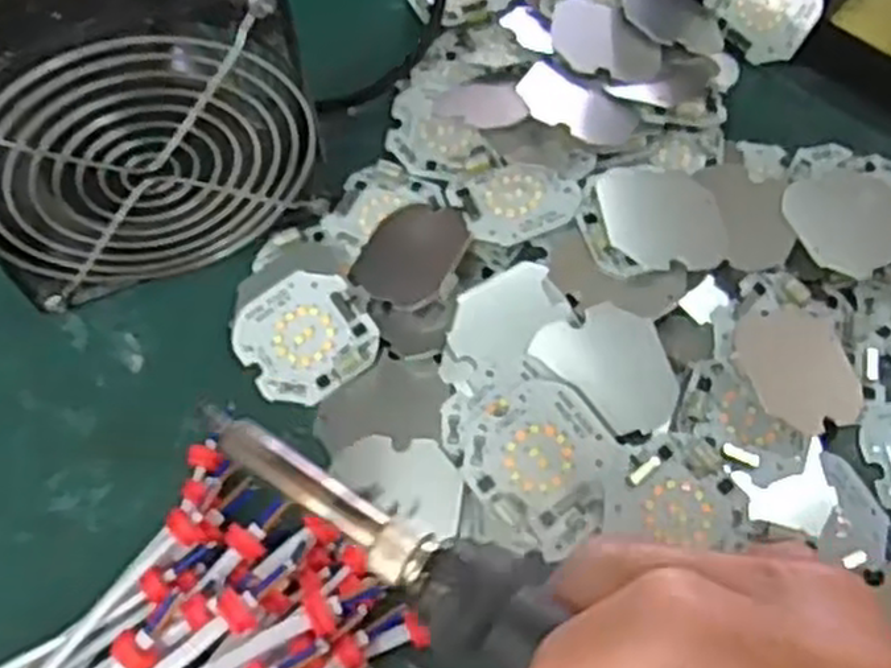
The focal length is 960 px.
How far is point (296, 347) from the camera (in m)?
0.35
